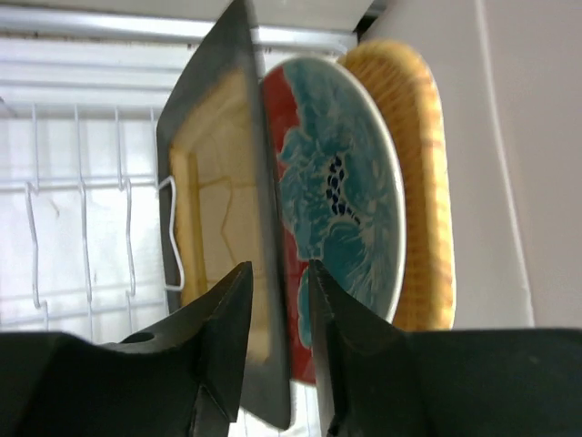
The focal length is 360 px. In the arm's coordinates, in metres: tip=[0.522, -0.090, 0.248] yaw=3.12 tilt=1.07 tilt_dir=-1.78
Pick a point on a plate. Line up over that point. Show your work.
Plate: at (338, 168)
Going straight down, the gripper lands at: (280, 267)
Error right in the picture ≈ 0.052 m
Error up in the picture ≈ 0.062 m
Picture right, in the arm's axes = (cos(yaw), sin(yaw)) = (cos(3.12), sin(3.12)) = (-1.000, 0.022)
Picture up, in the arm's axes = (-sin(yaw), cos(yaw)) = (-0.022, -1.000)
Move = error right × picture right + error up × picture up = 0.052 × (-1.000, 0.022) + 0.062 × (-0.022, -1.000) = (-0.053, -0.061) m
Goal = tip + move = (0.522, -0.090) + (-0.053, -0.061) = (0.469, -0.151) m
Distance to move = √((-0.053)² + (-0.061)²) = 0.081 m
Lined up already (within 0.02 m)? 0.081 ≥ 0.02, so no
